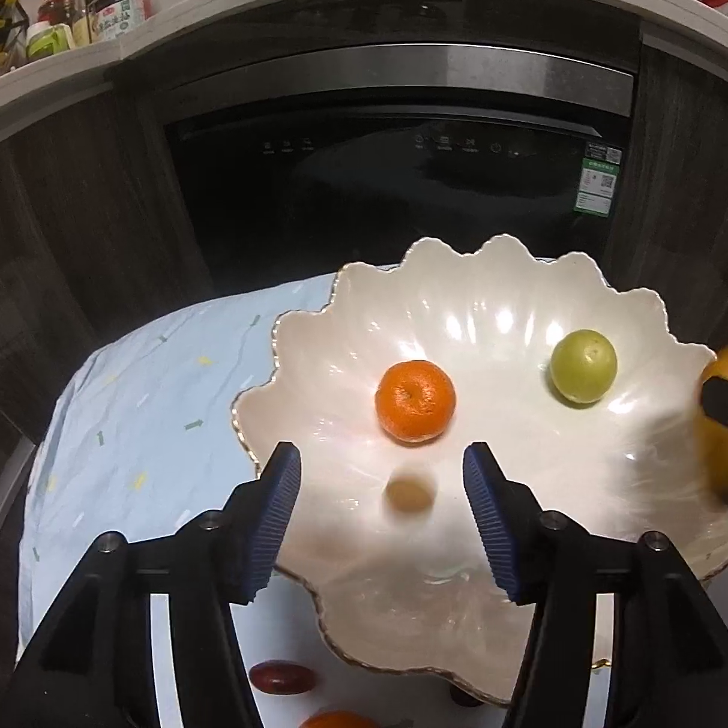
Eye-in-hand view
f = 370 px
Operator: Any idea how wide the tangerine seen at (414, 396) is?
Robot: It measures about 0.046 m.
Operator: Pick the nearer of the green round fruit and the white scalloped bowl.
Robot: Looks like the white scalloped bowl.
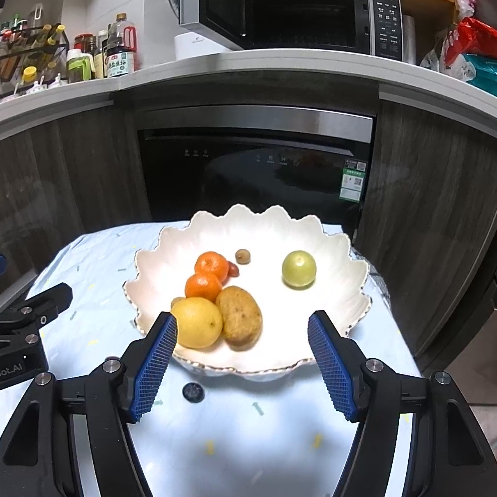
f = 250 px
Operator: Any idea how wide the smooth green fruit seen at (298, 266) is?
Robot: It measures about 0.045 m.
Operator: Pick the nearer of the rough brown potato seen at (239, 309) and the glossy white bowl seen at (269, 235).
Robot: Looks like the rough brown potato.
